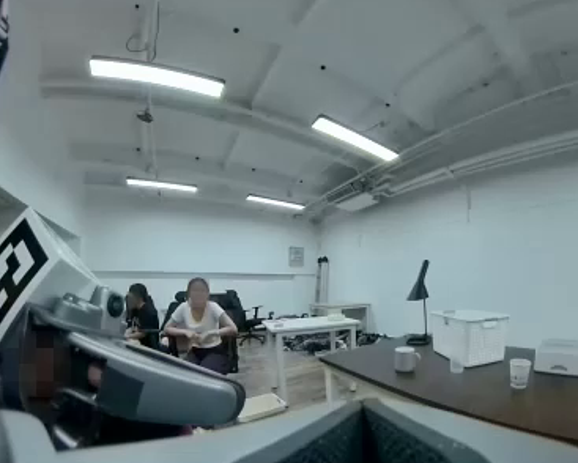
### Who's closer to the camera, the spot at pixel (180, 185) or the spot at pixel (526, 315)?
The spot at pixel (526, 315).

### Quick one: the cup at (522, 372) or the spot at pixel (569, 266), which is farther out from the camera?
The spot at pixel (569, 266).

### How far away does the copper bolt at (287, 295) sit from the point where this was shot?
No copper bolt visible.

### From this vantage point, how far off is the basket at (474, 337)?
Approximately 69 centimetres.

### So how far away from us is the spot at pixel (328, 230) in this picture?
Approximately 658 centimetres.

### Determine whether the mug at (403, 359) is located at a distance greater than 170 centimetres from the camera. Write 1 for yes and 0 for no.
0

